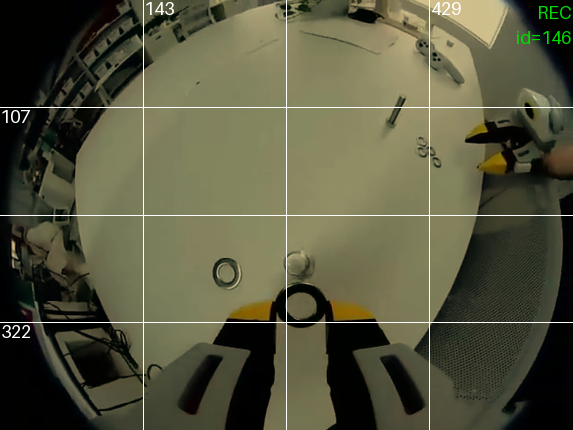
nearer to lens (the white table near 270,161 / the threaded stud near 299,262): threaded stud
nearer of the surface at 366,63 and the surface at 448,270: surface at 448,270
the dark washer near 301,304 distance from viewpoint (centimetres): 19.1
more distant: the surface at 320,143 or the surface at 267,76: surface at 267,76
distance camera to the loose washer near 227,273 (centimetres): 20.3
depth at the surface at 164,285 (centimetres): 20.2
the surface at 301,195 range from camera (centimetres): 22.2
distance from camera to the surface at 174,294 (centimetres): 19.8
